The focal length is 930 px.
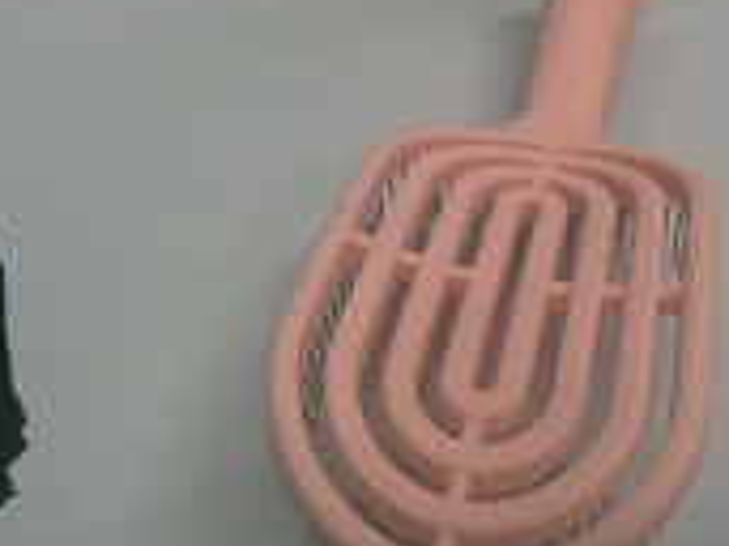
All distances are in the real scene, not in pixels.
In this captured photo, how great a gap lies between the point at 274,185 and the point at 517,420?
0.383ft

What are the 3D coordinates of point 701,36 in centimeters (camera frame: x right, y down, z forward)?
(11.0, -7.7, 29.8)

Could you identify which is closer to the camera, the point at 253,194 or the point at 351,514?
the point at 351,514

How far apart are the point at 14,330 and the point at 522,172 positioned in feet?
0.40

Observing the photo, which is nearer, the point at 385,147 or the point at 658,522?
the point at 658,522

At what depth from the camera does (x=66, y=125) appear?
274mm

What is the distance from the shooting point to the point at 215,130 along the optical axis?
27.0 cm

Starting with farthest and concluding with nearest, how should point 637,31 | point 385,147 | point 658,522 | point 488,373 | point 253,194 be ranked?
point 637,31, point 253,194, point 385,147, point 488,373, point 658,522

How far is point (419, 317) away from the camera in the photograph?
16.5cm

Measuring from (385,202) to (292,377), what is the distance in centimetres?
5.3

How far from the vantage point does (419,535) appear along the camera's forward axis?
0.14 meters

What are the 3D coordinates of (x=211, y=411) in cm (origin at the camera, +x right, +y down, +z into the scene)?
(-3.2, 2.9, 19.5)

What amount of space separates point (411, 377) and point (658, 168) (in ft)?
0.26

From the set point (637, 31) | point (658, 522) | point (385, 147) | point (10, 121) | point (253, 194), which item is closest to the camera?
point (658, 522)

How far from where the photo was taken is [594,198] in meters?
0.19

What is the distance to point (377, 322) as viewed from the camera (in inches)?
6.60

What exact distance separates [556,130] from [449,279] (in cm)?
6.6

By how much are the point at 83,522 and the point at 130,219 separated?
8.9 cm

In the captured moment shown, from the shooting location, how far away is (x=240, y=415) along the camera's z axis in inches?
7.64

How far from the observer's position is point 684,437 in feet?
0.47

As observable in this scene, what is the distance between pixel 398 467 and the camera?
0.496ft

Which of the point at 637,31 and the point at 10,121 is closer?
the point at 10,121

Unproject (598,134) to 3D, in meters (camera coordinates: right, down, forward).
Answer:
(0.058, -0.034, 0.226)
